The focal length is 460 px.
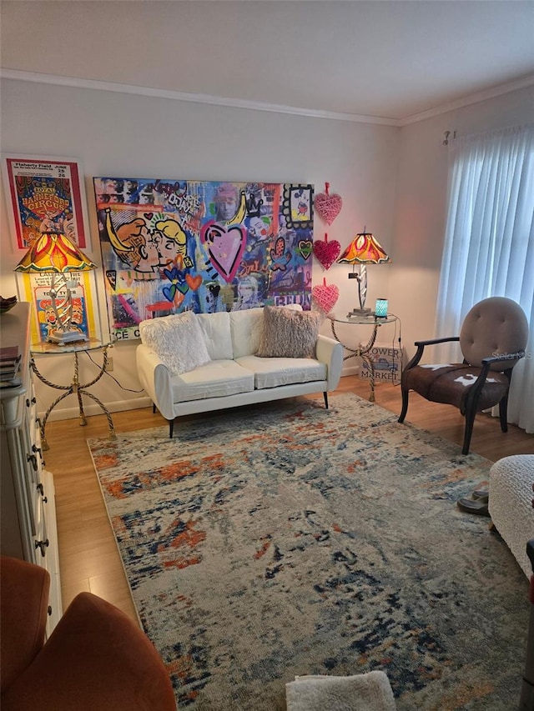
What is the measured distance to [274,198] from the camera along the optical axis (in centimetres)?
425

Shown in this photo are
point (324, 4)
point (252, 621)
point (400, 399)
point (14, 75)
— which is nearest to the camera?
point (252, 621)

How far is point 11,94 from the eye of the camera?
10.5 feet

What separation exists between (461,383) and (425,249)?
1812mm

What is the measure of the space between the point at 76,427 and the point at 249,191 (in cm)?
251

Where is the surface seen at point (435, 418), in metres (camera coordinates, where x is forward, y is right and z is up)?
(3.84, 1.42, -0.53)

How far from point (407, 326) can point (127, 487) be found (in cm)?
332

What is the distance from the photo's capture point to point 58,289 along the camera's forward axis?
3.53 meters

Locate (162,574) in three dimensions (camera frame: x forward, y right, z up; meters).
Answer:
(2.08, -0.48, -1.00)

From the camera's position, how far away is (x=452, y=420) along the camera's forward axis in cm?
380

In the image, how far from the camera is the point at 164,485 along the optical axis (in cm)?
281

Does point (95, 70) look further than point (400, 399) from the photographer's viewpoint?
No

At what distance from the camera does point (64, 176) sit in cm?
345

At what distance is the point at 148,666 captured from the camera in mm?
1143

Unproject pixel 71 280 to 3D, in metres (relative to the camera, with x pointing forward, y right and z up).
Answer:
(3.55, -1.52, 0.58)

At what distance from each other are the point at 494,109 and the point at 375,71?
1.18 meters

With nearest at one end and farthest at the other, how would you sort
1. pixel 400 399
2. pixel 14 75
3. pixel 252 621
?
pixel 252 621, pixel 14 75, pixel 400 399

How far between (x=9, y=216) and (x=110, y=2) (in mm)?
1721

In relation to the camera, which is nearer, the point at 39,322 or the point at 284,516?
the point at 284,516

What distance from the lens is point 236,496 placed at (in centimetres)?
269

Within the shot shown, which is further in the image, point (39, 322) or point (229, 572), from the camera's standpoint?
point (39, 322)

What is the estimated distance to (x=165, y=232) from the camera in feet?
12.6

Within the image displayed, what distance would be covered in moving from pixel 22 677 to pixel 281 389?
113 inches
